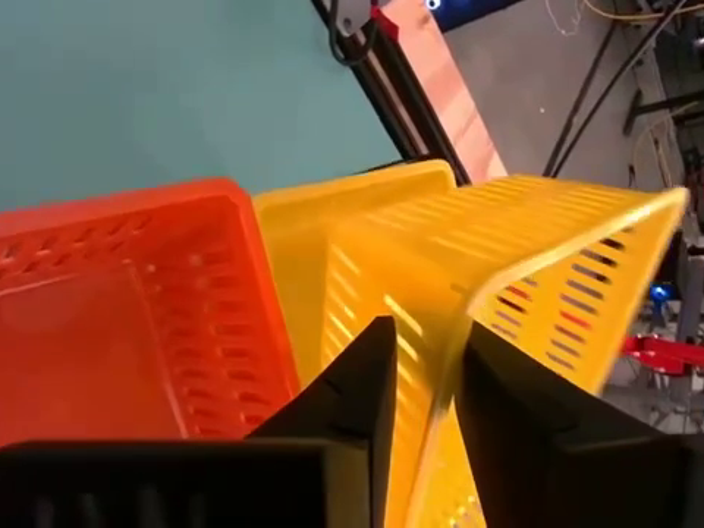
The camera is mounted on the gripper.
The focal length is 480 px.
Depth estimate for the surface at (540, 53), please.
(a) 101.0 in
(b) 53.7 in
(a) 101.0 in
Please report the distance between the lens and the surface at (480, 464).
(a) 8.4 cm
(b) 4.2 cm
(a) 8.4 cm
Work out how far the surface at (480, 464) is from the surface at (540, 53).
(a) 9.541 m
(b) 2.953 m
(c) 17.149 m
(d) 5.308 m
(b) 2.953 m
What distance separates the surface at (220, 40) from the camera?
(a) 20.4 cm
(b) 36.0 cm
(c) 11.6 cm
(b) 36.0 cm
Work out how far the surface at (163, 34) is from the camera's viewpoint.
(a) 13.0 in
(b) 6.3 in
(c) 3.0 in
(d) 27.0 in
(a) 13.0 in
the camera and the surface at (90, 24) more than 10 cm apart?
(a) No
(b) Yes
(b) Yes
